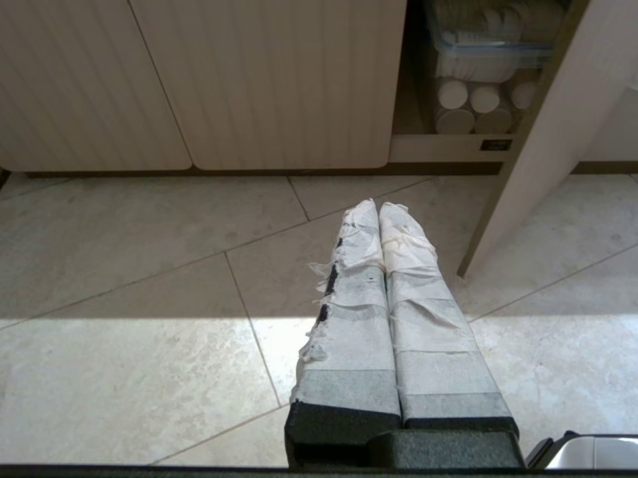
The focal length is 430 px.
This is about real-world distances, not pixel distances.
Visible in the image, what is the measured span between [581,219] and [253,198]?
2.415ft

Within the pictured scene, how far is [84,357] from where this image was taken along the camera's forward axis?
0.796 meters

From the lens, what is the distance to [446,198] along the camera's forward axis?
38.48 inches

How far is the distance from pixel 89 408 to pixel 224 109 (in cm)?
58.4

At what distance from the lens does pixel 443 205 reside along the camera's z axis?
3.173 feet

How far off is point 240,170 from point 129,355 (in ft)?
1.562

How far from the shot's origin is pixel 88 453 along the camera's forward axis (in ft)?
2.306

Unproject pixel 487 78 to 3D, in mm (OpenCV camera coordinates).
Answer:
(334, -318, 840)

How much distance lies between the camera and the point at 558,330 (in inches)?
30.69

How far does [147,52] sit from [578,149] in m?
0.820

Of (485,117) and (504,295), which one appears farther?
(485,117)

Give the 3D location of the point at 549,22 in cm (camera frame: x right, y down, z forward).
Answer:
(47.8, -45.1, 87.2)

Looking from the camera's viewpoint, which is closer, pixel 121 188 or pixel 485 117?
pixel 485 117

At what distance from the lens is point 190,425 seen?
2.364 ft

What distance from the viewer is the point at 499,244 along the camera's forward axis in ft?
2.941

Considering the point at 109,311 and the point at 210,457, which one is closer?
the point at 210,457

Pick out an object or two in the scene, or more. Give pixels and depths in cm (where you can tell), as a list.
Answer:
- clear lidded container [488, 50]
- small dark label [496, 144]: 92.8 cm

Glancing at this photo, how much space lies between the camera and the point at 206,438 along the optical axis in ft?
2.319
